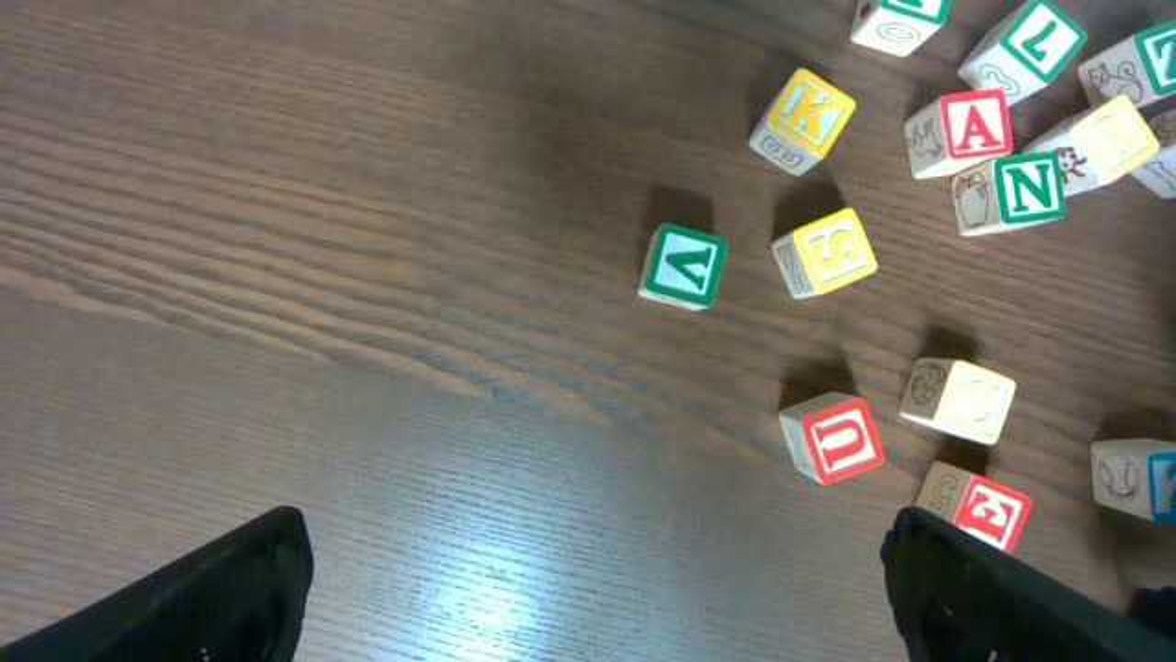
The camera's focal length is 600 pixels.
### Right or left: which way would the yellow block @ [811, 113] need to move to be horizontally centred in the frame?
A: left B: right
A

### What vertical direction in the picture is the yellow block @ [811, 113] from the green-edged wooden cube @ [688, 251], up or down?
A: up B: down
A

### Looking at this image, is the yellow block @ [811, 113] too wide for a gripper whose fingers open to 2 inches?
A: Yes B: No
B

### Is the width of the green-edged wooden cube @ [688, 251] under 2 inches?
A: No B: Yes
B

